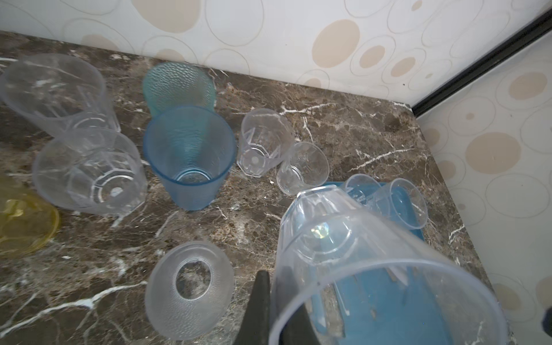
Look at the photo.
> Which one is less deep in the scene, the surface at (267, 31) or the surface at (105, 141)?
A: the surface at (105, 141) B: the surface at (267, 31)
A
> Which one is less deep in the scene, the surface at (220, 147) or the surface at (395, 64)?
A: the surface at (395, 64) B: the surface at (220, 147)
B
> Looking at this photo, what's the depth of the surface at (346, 69)?
A: 49.7 centimetres B: 82.7 centimetres C: 137.8 centimetres
A
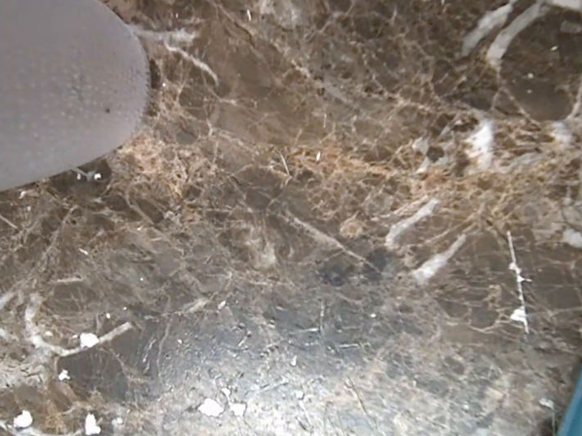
> Which one is less deep in the scene, the surface at (559, 223) or the surface at (295, 321)?
A: the surface at (559, 223) B: the surface at (295, 321)
A
> Looking at this photo, what's the depth of the surface at (246, 16)?
A: 38.4 centimetres B: 11.5 centimetres C: 6.3 centimetres D: 21.0 centimetres
D
